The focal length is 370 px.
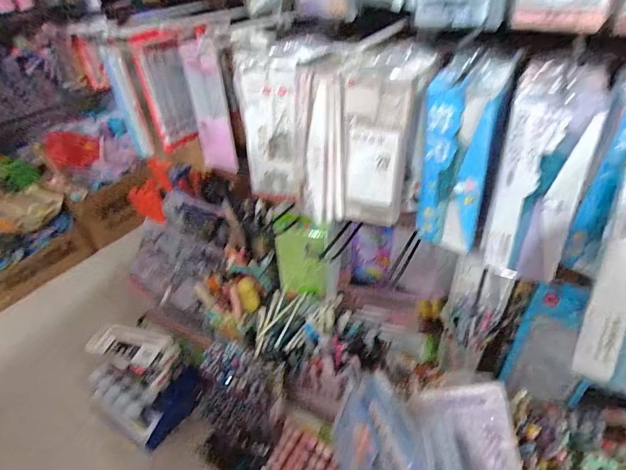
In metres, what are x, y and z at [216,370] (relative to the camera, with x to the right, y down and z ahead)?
(-0.174, 0.245, 0.685)

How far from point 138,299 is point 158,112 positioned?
604 mm

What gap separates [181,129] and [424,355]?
2.096 feet

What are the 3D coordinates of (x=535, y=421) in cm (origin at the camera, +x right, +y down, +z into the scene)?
(32.7, 27.4, 53.4)

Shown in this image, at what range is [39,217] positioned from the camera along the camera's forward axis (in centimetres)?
132.8

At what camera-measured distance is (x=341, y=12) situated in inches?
19.25

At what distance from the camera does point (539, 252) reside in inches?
17.01

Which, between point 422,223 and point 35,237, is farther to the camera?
point 35,237

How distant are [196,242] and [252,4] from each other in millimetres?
510

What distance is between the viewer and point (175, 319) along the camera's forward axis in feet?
3.19

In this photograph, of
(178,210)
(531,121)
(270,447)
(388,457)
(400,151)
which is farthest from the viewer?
(178,210)

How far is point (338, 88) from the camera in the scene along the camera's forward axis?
1.536 feet

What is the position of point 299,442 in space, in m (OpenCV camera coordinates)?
(-0.025, 0.393, 0.708)

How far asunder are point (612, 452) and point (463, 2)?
61.7cm

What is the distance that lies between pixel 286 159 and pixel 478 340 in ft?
1.53

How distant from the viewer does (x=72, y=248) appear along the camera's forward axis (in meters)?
1.36

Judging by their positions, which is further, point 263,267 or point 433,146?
point 263,267

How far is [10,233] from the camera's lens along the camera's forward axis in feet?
3.99

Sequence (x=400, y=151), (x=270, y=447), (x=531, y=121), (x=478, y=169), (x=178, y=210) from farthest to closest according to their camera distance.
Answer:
1. (x=178, y=210)
2. (x=270, y=447)
3. (x=400, y=151)
4. (x=478, y=169)
5. (x=531, y=121)

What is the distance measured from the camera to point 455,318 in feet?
2.25

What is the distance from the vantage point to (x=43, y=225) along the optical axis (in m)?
1.32

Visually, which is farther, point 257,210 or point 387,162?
point 257,210

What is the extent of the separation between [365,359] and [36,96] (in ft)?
5.13
